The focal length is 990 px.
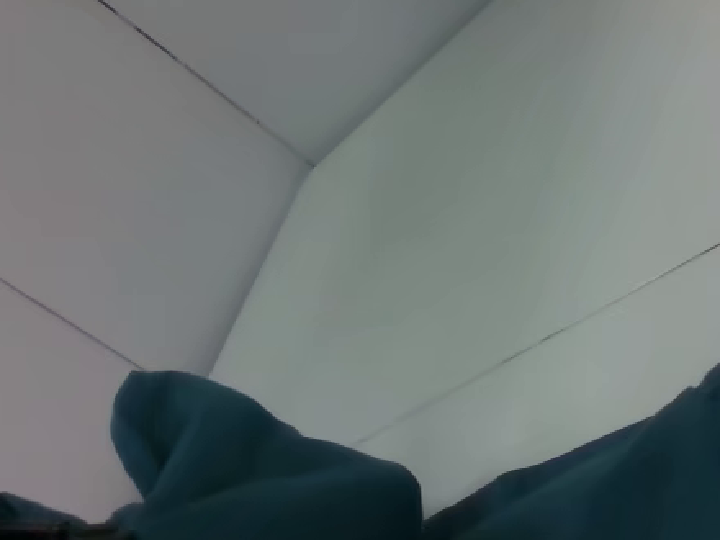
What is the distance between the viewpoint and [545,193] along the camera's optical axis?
654 mm

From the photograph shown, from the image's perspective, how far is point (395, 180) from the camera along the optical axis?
97.9cm

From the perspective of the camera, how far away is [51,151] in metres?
1.139

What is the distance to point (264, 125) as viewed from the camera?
130.5 cm

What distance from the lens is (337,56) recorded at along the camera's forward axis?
1192mm

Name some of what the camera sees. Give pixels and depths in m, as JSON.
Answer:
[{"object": "raised cloth", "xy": [264, 514], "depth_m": 0.400}]

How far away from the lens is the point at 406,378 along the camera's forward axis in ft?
2.164

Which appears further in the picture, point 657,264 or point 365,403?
point 365,403

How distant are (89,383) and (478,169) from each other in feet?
1.652

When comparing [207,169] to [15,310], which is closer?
[15,310]

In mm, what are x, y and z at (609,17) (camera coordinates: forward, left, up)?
(759, -192, 195)

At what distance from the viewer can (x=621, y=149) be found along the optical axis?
603mm

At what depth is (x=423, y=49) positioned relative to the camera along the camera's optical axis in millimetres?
1153

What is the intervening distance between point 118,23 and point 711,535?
105.8 centimetres

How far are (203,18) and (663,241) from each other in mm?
831

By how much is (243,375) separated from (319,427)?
287 millimetres

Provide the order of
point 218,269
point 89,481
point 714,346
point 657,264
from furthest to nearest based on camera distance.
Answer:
point 218,269, point 89,481, point 657,264, point 714,346

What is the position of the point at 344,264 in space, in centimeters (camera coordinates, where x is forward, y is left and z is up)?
(95.0, 1.5, 0.5)
